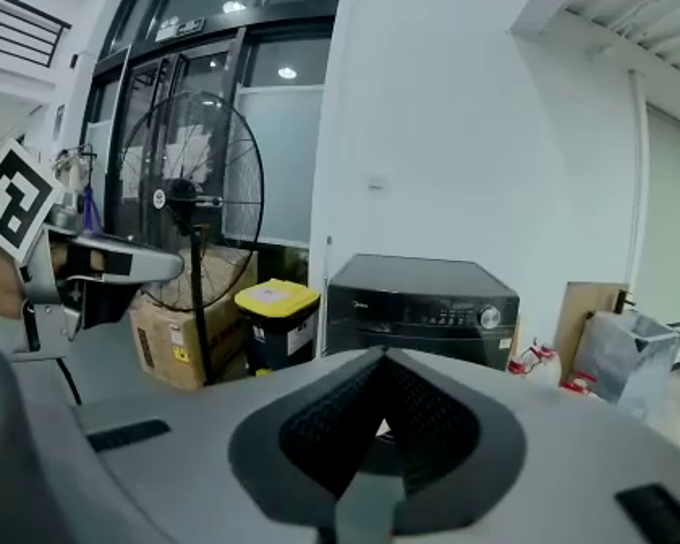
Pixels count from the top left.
Question: Find the silver knob. Give the pixel, then the depth in centimetres.
Answer: <491, 314>, 64.5 cm

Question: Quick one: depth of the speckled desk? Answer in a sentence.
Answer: I don't see the speckled desk anywhere in the frame.

Question: please estimate depth for the point at <551, 280>
Answer in a sentence.
Answer: The point at <551, 280> is at a depth of 127.2 cm.

